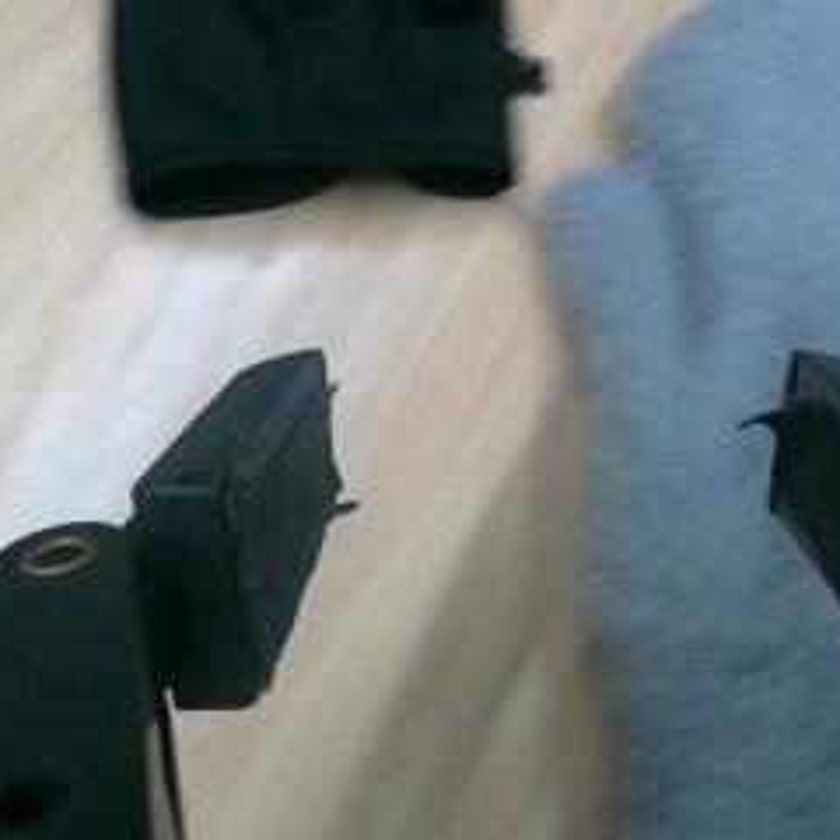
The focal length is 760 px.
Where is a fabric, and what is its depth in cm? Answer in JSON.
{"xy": [278, 92], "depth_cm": 17.2}
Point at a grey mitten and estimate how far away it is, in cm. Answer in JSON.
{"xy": [827, 750], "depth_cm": 13.3}
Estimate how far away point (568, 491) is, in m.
0.165
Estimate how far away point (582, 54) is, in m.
0.212
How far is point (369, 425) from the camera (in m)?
0.163
